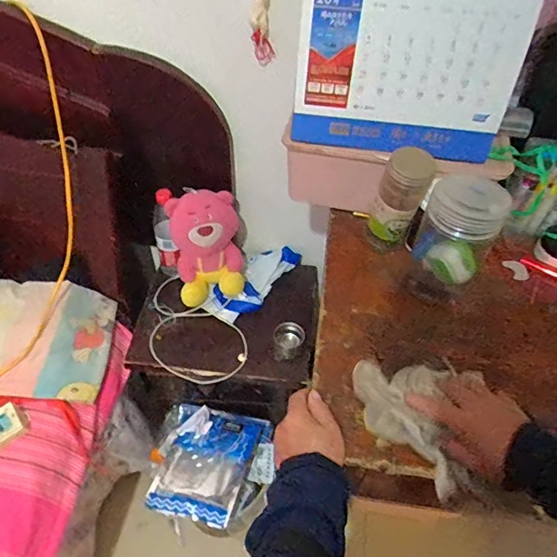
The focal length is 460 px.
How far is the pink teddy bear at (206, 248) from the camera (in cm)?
100.6
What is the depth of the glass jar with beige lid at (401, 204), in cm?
62.3
